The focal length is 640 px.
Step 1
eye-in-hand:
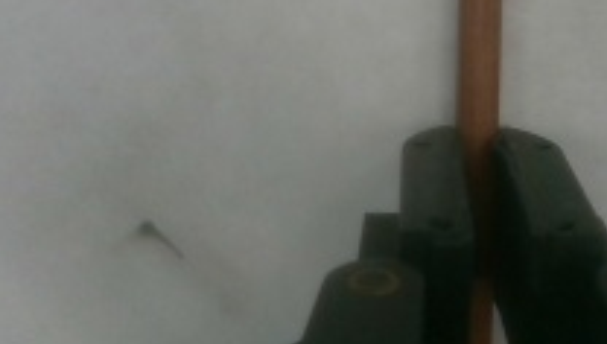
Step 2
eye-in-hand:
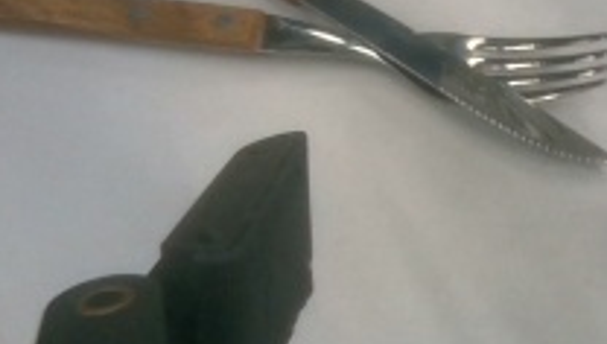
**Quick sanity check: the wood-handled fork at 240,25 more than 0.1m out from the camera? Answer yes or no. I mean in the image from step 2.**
yes

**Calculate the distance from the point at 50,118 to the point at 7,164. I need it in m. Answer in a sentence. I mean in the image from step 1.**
My estimate is 0.012m.

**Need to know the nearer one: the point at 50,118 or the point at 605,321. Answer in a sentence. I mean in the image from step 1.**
I'd say the point at 605,321.

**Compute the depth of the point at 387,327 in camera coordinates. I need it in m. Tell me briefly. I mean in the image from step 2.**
0.178m or so.

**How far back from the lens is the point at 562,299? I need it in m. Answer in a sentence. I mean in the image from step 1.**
The point at 562,299 sits about 0.066m away.

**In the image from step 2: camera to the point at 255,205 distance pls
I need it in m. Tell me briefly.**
0.081m or so.

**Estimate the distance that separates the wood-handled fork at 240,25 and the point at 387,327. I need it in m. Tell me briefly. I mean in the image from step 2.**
0.098m

